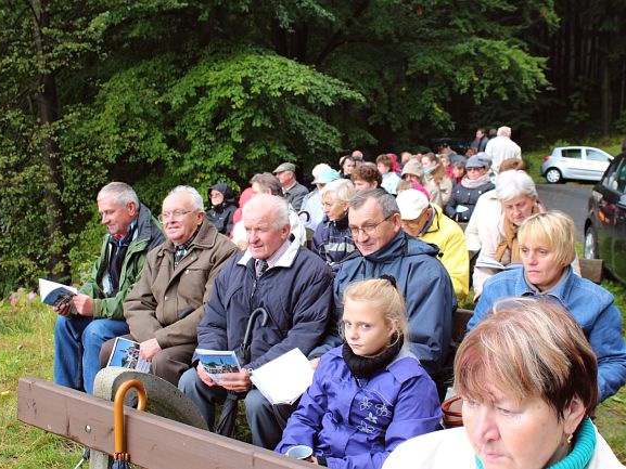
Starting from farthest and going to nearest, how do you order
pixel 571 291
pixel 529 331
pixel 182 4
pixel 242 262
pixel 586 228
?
pixel 182 4
pixel 586 228
pixel 242 262
pixel 571 291
pixel 529 331

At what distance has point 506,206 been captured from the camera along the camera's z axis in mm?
4508

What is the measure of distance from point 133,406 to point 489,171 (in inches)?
270

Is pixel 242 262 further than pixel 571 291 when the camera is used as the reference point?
Yes

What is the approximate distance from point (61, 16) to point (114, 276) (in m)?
10.2

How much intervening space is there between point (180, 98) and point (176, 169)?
1.50 meters

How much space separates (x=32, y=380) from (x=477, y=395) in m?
2.15

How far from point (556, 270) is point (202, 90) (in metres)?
11.8

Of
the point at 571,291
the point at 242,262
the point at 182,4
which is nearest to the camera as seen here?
the point at 571,291

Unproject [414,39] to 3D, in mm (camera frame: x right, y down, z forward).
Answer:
(3068, -5875, 19864)

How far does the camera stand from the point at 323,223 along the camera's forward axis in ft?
19.0

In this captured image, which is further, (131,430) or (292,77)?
(292,77)

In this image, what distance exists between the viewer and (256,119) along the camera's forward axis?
13495 millimetres

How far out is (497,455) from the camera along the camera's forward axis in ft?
5.10

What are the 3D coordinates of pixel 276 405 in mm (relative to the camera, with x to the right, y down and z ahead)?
(-197, 916, 3533)

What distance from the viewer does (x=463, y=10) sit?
67.7ft

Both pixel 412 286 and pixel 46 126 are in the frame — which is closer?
pixel 412 286

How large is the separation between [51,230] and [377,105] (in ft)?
32.5

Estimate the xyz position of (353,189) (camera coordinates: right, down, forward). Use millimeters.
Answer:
(344, -390, 5653)

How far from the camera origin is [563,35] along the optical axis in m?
42.1

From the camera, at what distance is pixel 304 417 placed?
302 cm

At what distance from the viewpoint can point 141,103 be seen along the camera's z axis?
44.4ft

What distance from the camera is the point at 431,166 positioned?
10421mm
